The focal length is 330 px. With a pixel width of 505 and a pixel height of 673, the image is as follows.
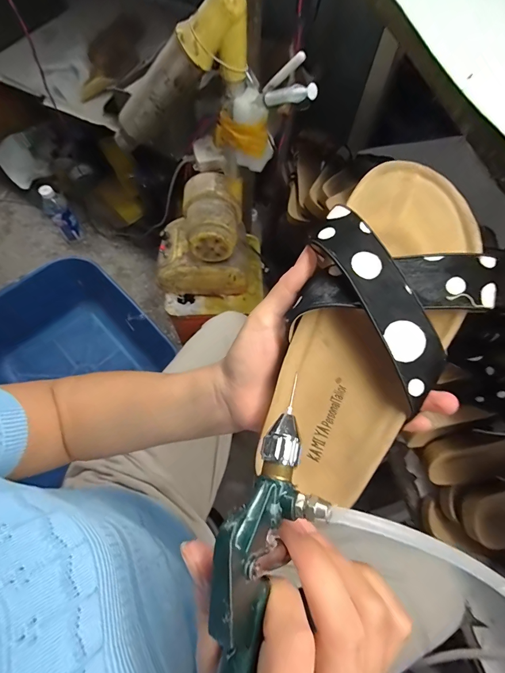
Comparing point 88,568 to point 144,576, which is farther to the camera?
point 144,576

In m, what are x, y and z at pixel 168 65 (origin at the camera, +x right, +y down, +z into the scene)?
(-0.116, -0.374, 0.451)

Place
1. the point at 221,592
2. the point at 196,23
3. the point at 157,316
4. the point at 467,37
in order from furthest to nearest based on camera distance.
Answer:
the point at 157,316, the point at 467,37, the point at 196,23, the point at 221,592

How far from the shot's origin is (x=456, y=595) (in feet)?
1.363

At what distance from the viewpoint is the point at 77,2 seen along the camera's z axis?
965 millimetres

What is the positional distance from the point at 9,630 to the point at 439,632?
48.3 centimetres

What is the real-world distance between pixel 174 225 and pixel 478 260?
72.9cm

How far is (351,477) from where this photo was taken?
0.200 m

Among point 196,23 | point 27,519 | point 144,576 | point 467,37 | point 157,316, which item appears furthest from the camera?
point 157,316

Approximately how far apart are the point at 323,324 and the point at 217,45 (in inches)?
17.34

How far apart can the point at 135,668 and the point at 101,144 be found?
1430 mm

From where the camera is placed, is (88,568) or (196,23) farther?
(196,23)

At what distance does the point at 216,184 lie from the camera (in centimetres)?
66.6

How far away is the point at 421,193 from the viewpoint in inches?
8.39

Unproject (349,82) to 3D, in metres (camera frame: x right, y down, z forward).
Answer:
(0.284, -0.745, 0.957)

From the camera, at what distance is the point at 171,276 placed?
0.754 meters

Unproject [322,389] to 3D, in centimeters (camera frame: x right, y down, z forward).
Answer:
(4.7, 3.5, 21.7)

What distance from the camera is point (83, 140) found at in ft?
4.018

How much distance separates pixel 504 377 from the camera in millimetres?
408

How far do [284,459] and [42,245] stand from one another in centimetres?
143.0

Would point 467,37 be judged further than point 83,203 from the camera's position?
No

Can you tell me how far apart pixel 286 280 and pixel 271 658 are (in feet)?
0.605

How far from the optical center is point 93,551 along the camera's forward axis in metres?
0.216
